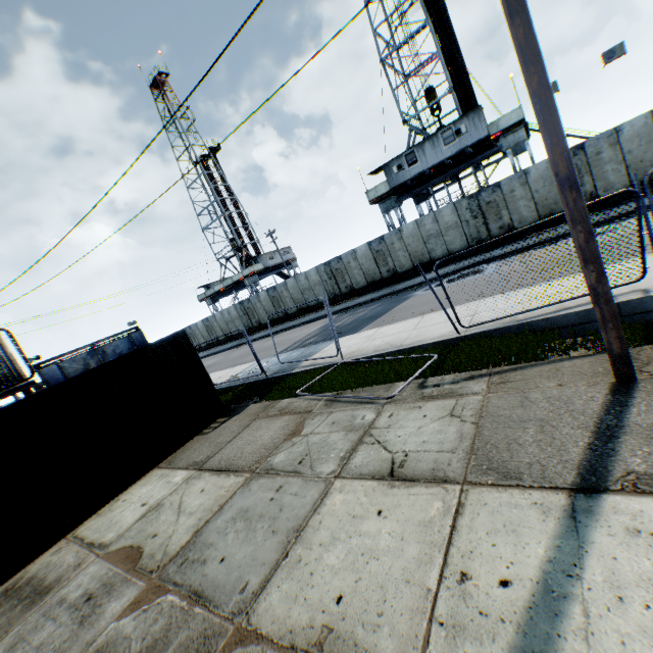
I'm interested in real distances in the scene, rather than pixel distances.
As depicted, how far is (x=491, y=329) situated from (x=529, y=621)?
6346 mm

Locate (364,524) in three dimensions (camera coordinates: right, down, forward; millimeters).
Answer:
(450, 2333, 3838)

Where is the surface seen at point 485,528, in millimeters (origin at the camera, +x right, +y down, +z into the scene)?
(1542, 1959, 3174)

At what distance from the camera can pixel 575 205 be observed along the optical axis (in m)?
3.81

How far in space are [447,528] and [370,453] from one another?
1.86 metres

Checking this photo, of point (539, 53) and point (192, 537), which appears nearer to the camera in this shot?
point (539, 53)

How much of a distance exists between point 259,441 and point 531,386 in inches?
215

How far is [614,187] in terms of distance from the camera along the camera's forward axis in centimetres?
1563

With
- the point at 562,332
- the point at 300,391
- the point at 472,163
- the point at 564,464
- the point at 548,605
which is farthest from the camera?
the point at 472,163

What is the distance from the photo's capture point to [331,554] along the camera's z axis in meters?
3.64

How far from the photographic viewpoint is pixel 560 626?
2.26m

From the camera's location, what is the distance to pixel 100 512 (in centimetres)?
737

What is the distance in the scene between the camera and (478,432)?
14.9 ft

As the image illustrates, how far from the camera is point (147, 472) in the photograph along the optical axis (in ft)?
27.7

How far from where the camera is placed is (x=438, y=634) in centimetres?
252

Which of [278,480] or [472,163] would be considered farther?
[472,163]

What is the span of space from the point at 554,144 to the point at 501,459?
3.69 meters

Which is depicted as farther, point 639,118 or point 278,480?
point 639,118

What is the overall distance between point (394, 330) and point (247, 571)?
28.6ft

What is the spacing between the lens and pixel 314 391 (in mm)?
9148

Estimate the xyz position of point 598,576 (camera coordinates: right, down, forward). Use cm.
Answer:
(203, 187, 244)

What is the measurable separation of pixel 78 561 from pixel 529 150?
2734 cm

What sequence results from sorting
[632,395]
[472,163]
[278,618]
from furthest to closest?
[472,163]
[632,395]
[278,618]
